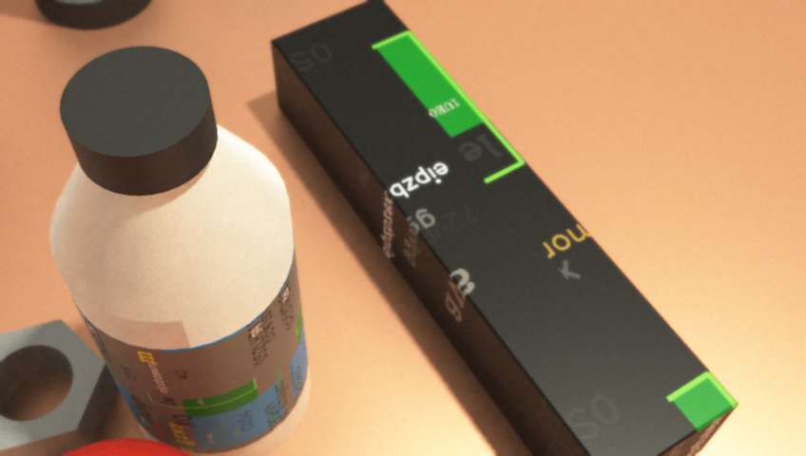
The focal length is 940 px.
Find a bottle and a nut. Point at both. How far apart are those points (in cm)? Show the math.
Bottle: pixel (181, 257), depth ~ 20.5 cm
Nut: pixel (81, 404), depth ~ 28.0 cm
Offset in the image plane ~ 6.6 cm
Depth offset = 28.0 - 20.5 = 7.5 cm
Distance = sqrt(offset in the image plane**2 + depth offset**2) = sqrt(6.6**2 + 7.5**2) = 10.0 cm
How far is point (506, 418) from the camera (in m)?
0.30
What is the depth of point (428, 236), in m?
0.30
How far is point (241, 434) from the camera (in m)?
0.27
